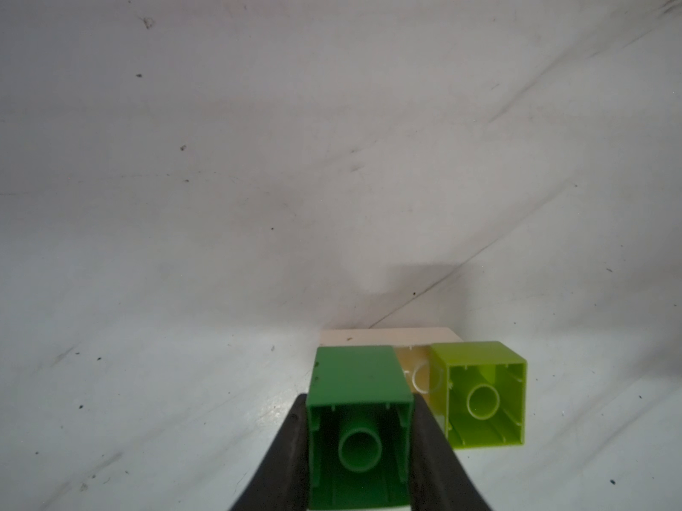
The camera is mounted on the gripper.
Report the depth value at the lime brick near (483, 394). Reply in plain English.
Estimated at 0.105 m.
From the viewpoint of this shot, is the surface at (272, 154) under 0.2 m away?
yes
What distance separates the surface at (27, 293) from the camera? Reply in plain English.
0.139 m from the camera.
